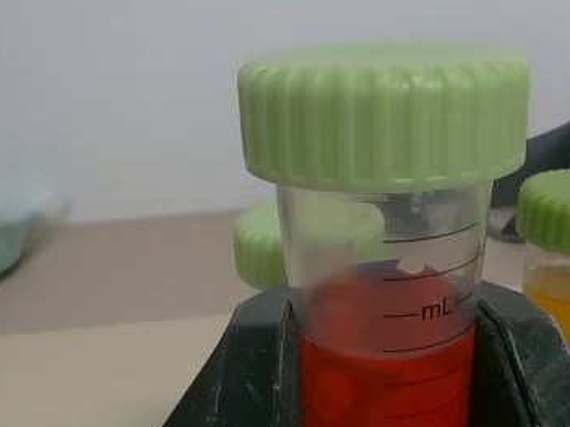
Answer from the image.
Query: Would you say pixel <520, 406> sits under 3 centimeters away from the camera? Yes or no?
Result: no
Query: need distance pixel <299, 75> to pixel <327, 181>
Result: roughly 1 centimeter
Query: Checking: how far is pixel <505, 307> from my camera right now?
Result: roughly 8 centimeters
Query: Judging from the image, how far is pixel <500, 163> from pixel <483, 289>?
Result: roughly 2 centimeters
